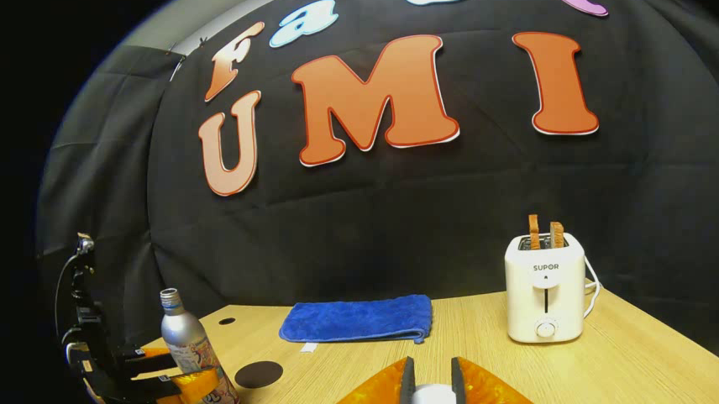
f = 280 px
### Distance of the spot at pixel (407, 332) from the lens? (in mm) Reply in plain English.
The camera depth at the spot at pixel (407, 332) is 378mm.

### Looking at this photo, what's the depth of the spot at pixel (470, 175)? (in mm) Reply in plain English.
The z-distance from the camera to the spot at pixel (470, 175) is 463mm.

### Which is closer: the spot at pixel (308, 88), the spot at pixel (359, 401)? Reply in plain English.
The nearer to the camera, of the spot at pixel (308, 88) and the spot at pixel (359, 401), is the spot at pixel (359, 401).

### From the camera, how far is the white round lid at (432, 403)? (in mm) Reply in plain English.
The white round lid at (432, 403) sits 84mm from the camera.

